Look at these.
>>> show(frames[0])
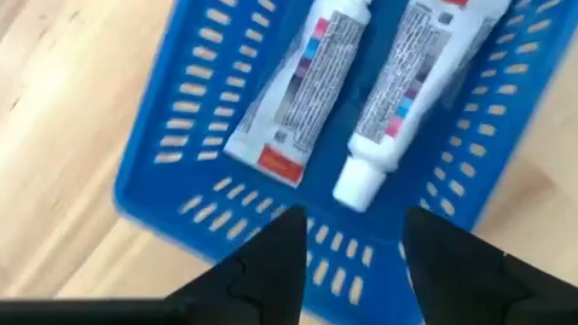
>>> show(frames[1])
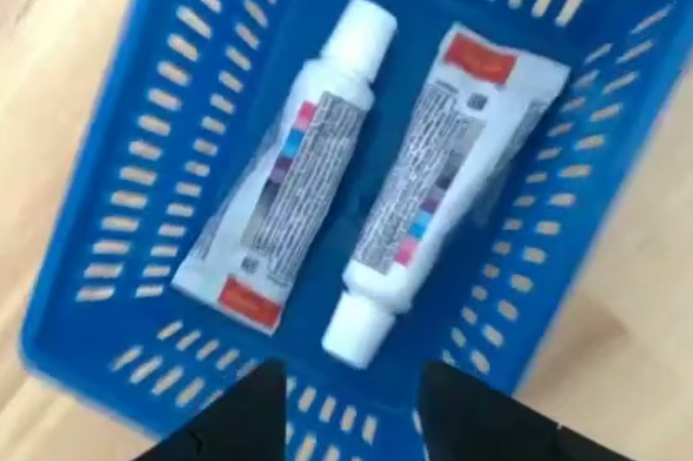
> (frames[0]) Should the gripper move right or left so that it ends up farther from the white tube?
left
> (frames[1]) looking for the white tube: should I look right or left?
right
